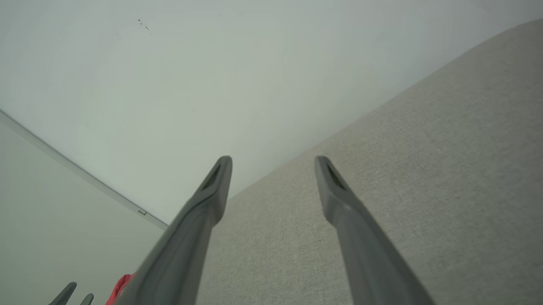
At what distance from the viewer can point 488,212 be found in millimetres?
164

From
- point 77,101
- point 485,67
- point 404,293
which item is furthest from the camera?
point 77,101

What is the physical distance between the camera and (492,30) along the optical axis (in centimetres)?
44.7

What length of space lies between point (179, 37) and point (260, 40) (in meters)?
0.229

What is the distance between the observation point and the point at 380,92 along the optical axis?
566mm

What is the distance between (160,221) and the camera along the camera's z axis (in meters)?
1.062

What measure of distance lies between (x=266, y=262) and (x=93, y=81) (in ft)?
2.618

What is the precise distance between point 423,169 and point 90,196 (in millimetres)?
1198

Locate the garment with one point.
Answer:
(121, 288)

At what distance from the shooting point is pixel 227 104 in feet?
2.142

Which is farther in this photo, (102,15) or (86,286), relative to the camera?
(86,286)

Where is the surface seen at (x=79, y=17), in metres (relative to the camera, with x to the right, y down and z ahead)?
(-0.552, -0.385, 0.566)

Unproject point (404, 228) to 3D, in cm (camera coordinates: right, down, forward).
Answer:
(13.4, 7.8, 20.2)

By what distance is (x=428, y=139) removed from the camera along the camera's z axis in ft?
0.847

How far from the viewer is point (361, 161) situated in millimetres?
314

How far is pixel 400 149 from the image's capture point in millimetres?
278

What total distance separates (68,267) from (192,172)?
571 mm

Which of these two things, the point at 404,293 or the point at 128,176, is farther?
the point at 128,176
